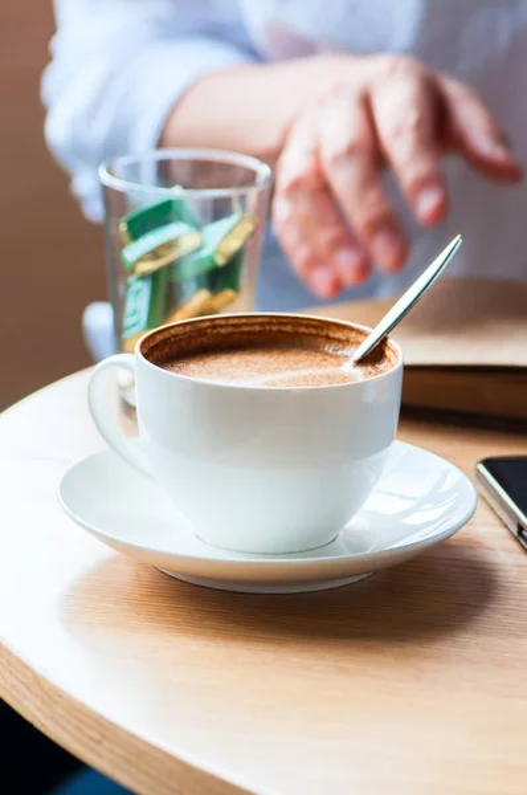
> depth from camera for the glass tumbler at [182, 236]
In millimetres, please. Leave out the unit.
811
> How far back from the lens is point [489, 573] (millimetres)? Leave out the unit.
630
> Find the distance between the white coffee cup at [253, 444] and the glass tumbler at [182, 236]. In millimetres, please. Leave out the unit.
241
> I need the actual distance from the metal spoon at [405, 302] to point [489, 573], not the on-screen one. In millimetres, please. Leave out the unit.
104
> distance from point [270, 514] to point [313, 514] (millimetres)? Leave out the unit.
15
